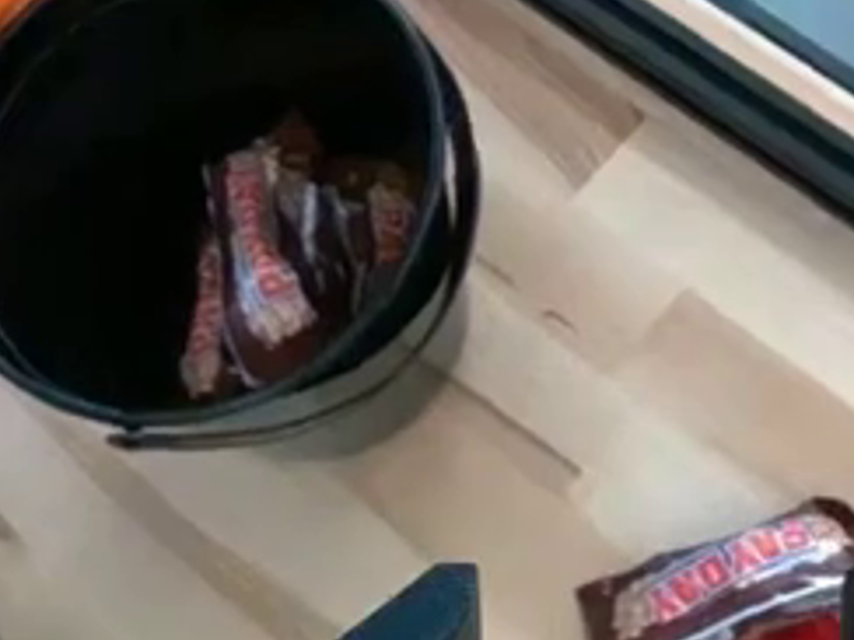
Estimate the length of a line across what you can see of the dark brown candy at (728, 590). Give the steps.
Physical span ≈ 3.0 cm
Edge pixels: (707, 542), (747, 631)
Span in pixels = √((747 − 707)² + (631 − 542)²) = 98 px
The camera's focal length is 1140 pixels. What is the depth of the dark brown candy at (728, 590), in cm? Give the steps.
Distance from the camera = focal length × physical span / span in pixels = 1140 × 3.0 / 98 = 34.9 cm
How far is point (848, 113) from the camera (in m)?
0.402
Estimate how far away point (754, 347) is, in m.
0.393
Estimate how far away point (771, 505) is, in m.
0.378
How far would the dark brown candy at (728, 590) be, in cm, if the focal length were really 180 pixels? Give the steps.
Distance from the camera = focal length × physical span / span in pixels = 180 × 3.0 / 98 = 5.5 cm
